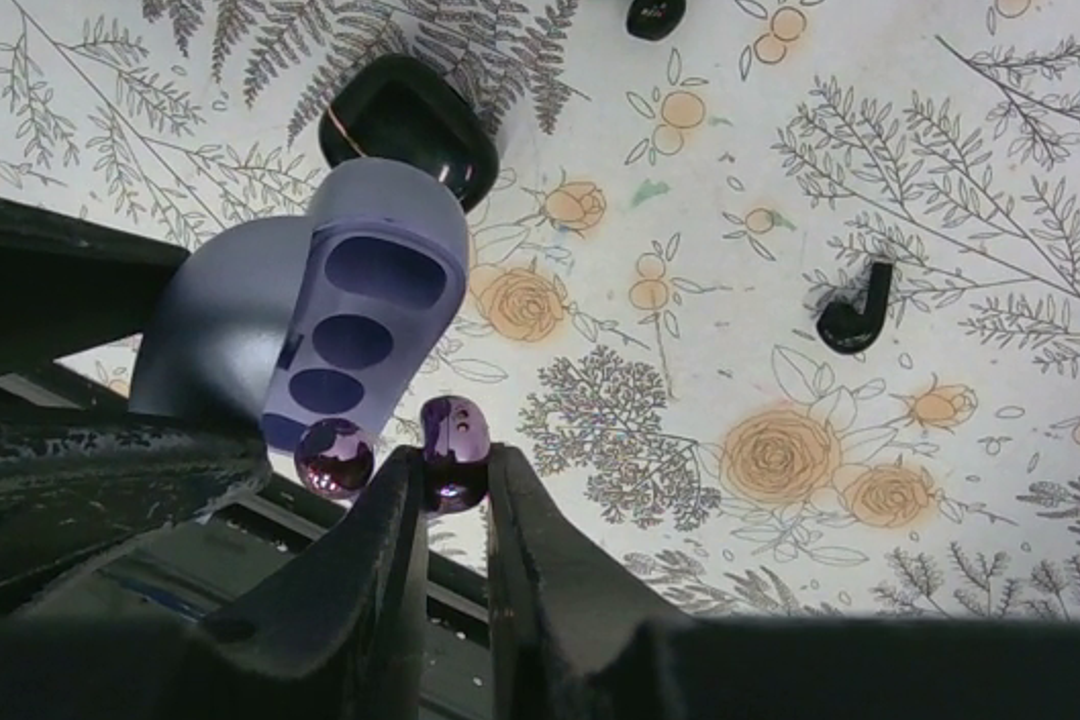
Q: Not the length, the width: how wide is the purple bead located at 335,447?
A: Probably around 12 mm.
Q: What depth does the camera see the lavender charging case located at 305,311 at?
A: Its depth is about 131 mm.
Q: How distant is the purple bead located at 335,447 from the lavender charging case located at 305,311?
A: That's roughly 22 mm.
